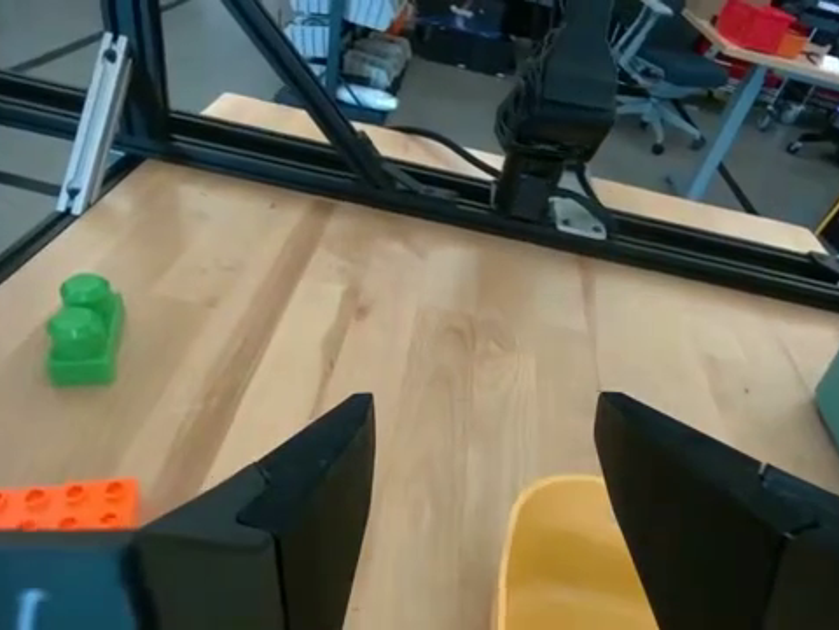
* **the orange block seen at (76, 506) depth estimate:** 9.7 inches.
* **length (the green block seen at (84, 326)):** 2.5 inches.
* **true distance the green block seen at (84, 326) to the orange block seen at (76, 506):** 4.0 inches.
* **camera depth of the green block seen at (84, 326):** 12.0 inches.
